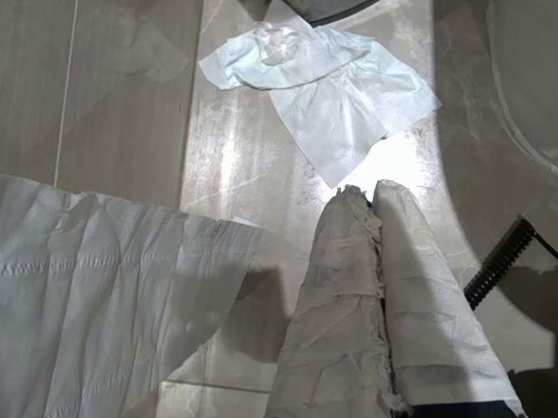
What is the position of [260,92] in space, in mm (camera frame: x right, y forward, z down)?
(-20, 615, -132)

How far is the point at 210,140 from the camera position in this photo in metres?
0.619

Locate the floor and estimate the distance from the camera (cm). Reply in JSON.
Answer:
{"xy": [138, 28], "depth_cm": 45.2}

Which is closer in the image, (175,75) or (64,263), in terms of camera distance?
(64,263)

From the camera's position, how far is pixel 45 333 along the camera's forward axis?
160 mm

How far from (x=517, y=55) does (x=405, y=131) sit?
139 mm

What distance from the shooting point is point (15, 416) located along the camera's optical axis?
0.151 meters

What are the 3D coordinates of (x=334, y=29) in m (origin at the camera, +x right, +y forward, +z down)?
(0.062, 0.603, -0.201)

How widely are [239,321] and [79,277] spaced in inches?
17.66

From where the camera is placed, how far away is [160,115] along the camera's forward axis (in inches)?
20.96

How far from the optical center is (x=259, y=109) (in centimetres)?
61.5

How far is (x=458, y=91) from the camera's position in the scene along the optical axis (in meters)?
0.594

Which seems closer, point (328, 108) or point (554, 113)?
point (554, 113)

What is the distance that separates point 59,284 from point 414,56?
52.4 centimetres

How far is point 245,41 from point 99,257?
468 millimetres

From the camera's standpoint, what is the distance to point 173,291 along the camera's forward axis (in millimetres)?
290

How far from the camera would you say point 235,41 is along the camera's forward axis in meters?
0.613

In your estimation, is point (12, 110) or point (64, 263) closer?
point (64, 263)
